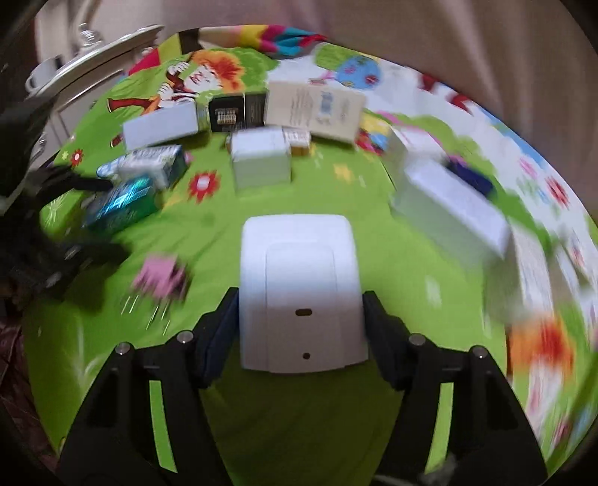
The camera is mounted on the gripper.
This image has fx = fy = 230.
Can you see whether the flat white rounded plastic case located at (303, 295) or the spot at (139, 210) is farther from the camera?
The spot at (139, 210), I'd say.
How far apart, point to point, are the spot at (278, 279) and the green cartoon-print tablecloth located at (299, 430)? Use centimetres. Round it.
approx 9 centimetres
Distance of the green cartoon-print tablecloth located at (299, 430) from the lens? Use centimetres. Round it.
About 9 centimetres.
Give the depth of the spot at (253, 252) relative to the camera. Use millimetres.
It's roughly 109 millimetres from the lens.
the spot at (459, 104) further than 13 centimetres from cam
Yes.
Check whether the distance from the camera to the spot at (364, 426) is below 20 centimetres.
Yes.
